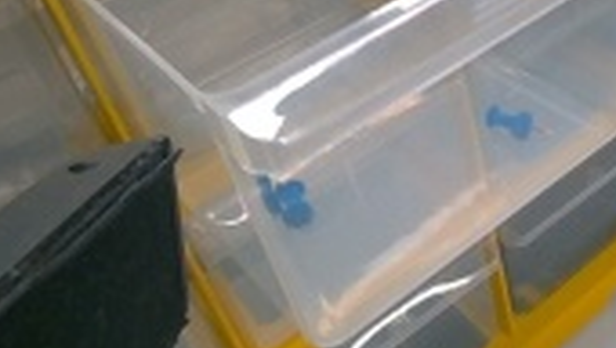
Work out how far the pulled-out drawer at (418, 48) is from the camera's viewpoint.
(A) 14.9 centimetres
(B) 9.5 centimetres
A
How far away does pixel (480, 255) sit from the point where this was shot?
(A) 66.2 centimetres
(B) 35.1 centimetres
B
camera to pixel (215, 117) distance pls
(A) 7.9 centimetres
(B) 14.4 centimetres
B
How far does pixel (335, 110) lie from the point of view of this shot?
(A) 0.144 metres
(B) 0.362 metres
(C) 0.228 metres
A
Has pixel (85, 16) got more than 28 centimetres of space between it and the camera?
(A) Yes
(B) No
B
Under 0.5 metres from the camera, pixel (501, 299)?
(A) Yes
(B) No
A
